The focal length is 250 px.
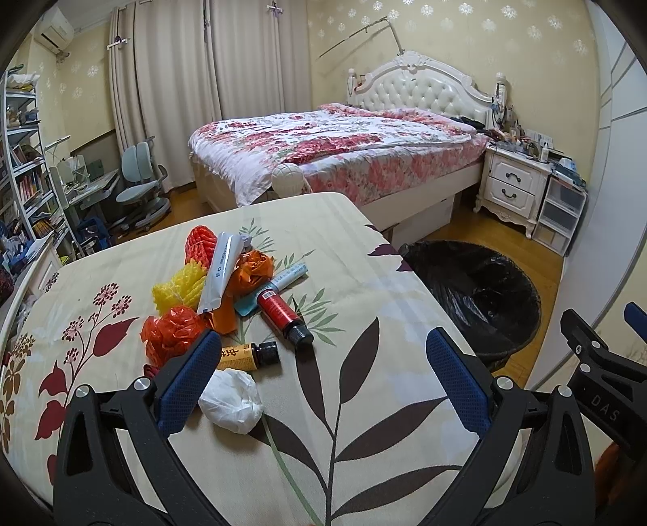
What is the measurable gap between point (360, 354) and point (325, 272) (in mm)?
115

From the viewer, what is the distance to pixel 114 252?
1.230 ft

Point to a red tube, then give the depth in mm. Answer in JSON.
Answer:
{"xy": [283, 316], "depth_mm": 217}

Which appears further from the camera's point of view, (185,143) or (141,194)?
(185,143)

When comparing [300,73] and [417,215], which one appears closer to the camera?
[417,215]

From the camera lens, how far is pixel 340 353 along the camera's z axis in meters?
0.207

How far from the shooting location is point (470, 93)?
59.59 inches

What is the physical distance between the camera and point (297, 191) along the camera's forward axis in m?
0.675

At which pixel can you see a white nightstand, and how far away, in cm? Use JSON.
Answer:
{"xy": [514, 186], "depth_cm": 133.5}

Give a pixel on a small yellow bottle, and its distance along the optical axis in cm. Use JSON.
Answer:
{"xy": [247, 355], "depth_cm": 18.3}

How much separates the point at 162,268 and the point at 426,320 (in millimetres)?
361

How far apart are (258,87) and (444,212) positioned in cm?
254.5

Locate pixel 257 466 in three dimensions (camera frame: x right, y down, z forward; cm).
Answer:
(-4.7, 14.6, 12.8)

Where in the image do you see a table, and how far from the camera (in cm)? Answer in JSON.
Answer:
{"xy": [364, 283], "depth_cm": 27.7}

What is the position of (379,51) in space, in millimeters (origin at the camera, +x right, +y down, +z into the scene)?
(615, -2356, 2023)

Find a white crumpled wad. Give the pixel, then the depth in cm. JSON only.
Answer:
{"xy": [231, 401], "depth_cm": 14.4}

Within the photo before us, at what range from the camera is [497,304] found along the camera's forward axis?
401 millimetres

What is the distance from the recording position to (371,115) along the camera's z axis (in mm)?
1918

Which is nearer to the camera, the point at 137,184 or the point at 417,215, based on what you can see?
the point at 417,215

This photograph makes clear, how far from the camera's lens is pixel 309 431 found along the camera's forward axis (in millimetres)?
152

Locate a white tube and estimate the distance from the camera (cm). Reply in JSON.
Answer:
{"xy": [223, 271], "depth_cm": 22.3}

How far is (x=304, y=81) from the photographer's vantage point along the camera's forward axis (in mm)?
2701

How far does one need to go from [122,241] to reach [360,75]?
3.140 m
